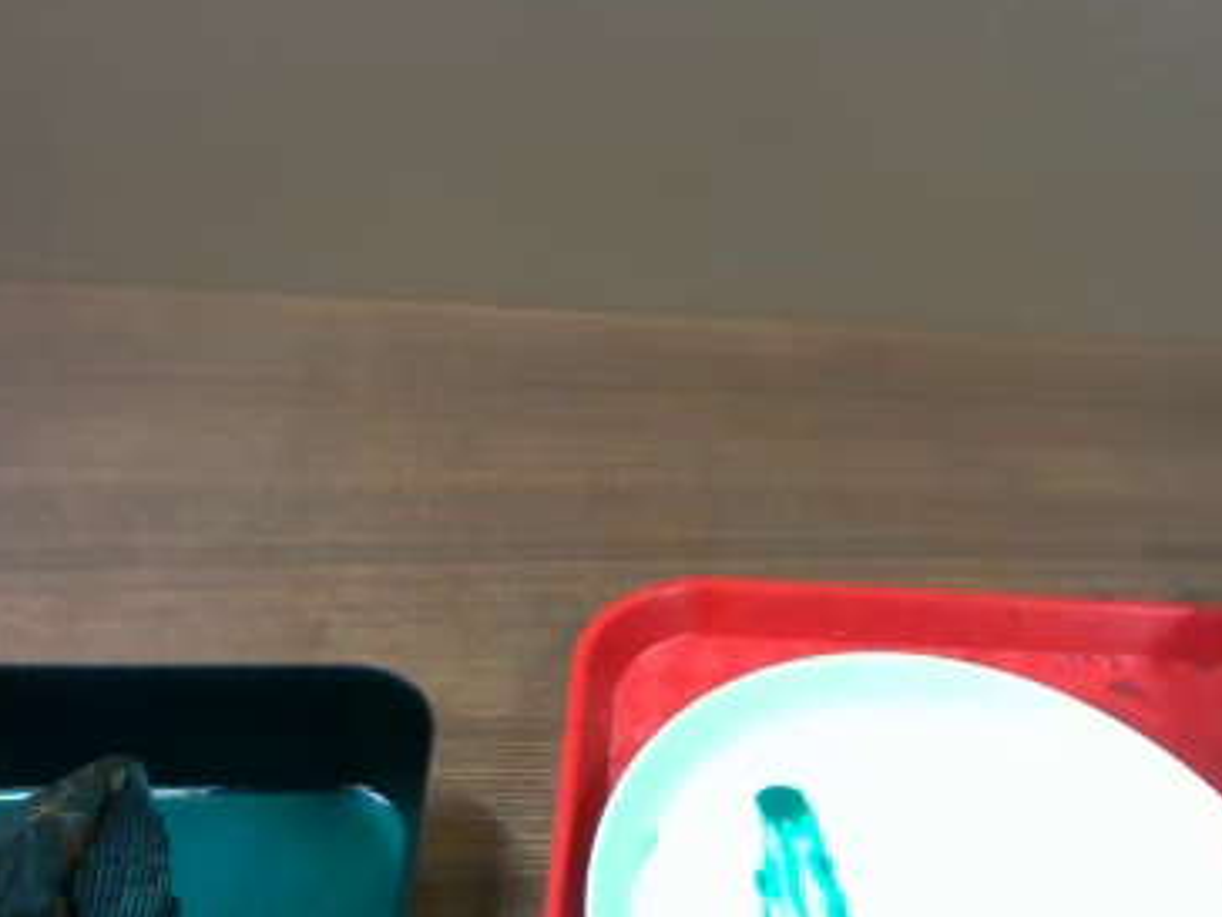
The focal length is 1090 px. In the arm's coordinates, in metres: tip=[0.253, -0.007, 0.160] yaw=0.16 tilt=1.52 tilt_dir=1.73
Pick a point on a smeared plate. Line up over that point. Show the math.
Smeared plate: at (985, 858)
Where the gripper would land: below the picture
Offset right in the picture ≈ 0.095 m
Offset up in the picture ≈ 0.145 m
Picture right, in the arm's axes = (cos(yaw), sin(yaw)) = (cos(0.16), sin(0.16)) = (0.987, 0.159)
Picture up, in the arm's axes = (-sin(yaw), cos(yaw)) = (-0.159, 0.987)
Move = offset right · picture right + offset up · picture up = 0.095 · (0.987, 0.159) + 0.145 · (-0.159, 0.987) = (0.071, 0.158) m
Target = tip + move = (0.253, -0.007) + (0.071, 0.158) = (0.324, 0.151) m
Length of the move = √(0.071² + 0.158²) = 0.173 m
Lined up already (within 0.02 m)? 0.173 ≥ 0.02, so no
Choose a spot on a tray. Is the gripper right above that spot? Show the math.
Tray: at (1163, 663)
Where the gripper would land: below the picture
Offset right in the picture ≈ 0.180 m
Offset up in the picture ≈ 0.234 m
Picture right, in the arm's axes = (cos(yaw), sin(yaw)) = (cos(0.16), sin(0.16)) = (0.987, 0.159)
Picture up, in the arm's axes = (-sin(yaw), cos(yaw)) = (-0.159, 0.987)
Move = offset right · picture right + offset up · picture up = 0.180 · (0.987, 0.159) + 0.234 · (-0.159, 0.987) = (0.140, 0.260) m
Target = tip + move = (0.253, -0.007) + (0.140, 0.260) = (0.393, 0.253) m
Length of the move = √(0.140² + 0.260²) = 0.295 m
Lined up (within 0.02 m)? 0.295 ≥ 0.02, so no
